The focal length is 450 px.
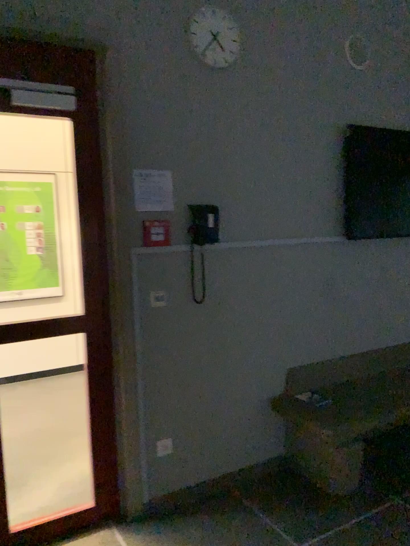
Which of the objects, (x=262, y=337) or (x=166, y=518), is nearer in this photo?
(x=166, y=518)

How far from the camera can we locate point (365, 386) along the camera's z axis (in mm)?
2820

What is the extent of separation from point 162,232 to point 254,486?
1543mm

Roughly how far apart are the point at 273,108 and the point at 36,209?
284 centimetres

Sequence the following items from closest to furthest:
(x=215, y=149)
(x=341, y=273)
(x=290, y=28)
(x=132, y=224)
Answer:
(x=132, y=224) < (x=215, y=149) < (x=290, y=28) < (x=341, y=273)

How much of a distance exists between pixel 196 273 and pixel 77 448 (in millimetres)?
1660

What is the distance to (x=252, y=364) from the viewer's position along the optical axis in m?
2.73

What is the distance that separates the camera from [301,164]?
2828 mm

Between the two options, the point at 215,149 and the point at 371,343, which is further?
the point at 371,343

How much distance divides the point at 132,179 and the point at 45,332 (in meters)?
0.87

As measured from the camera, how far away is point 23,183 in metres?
4.50

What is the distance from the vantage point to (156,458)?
2.45 m

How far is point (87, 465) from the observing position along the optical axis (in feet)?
9.46

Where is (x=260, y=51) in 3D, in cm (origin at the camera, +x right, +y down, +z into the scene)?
(32, -124, 261)

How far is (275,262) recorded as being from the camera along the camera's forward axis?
2773 mm

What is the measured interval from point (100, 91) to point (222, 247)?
1.03 meters

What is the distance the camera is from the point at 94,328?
228 cm

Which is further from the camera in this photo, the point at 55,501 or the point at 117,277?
the point at 55,501

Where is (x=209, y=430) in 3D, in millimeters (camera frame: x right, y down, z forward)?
(30, 942, 2604)

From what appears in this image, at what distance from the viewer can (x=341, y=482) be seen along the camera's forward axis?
8.18 feet

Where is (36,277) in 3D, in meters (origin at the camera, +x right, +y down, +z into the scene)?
(-1.71, 0.10, 4.63)

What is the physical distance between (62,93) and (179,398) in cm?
167

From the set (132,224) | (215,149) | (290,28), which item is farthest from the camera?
(290,28)
